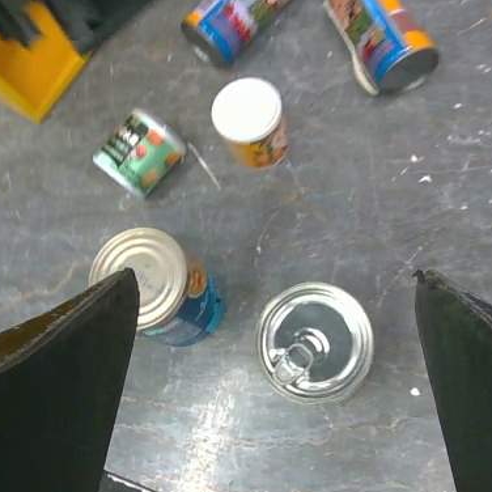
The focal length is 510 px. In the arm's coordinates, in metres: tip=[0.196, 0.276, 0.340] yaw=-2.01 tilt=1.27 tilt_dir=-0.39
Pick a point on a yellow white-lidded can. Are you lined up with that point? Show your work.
Yellow white-lidded can: at (247, 114)
Going straight down, the gripper lands at: (332, 370)
Error right in the image: about -0.070 m
Error up in the image: about 0.237 m
Image right, in the arm's axes = (cos(yaw), sin(yaw)) = (cos(-2.01), sin(-2.01)) = (-0.425, -0.905)
Image up, in the arm's axes = (-sin(yaw), cos(yaw)) = (0.905, -0.425)
Move = error right * image right + error up * image up = -0.070 * (-0.425, -0.905) + 0.237 * (0.905, -0.425) = (0.244, -0.037) m
Target = tip + move = (0.196, 0.276) + (0.244, -0.037) = (0.440, 0.239) m
Length of the move = sqrt(0.244^2 + (-0.037)^2) = 0.247 m
Lined up (within 0.02 m)? 0.247 >= 0.02, so no
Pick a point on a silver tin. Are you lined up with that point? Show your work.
Silver tin: at (145, 249)
Going straight down, the gripper lands at: (332, 370)
Error right in the image: about -0.142 m
Error up in the image: about 0.096 m
Image right, in the arm's axes = (cos(yaw), sin(yaw)) = (cos(-2.01), sin(-2.01)) = (-0.425, -0.905)
Image up, in the arm's axes = (-sin(yaw), cos(yaw)) = (0.905, -0.425)
Move = error right * image right + error up * image up = -0.142 * (-0.425, -0.905) + 0.096 * (0.905, -0.425) = (0.147, 0.088) m
Target = tip + move = (0.196, 0.276) + (0.147, 0.088) = (0.343, 0.364) m
Length of the move = sqrt(0.147^2 + 0.088^2) = 0.171 m
Lined up (within 0.02 m)? 0.171 >= 0.02, so no
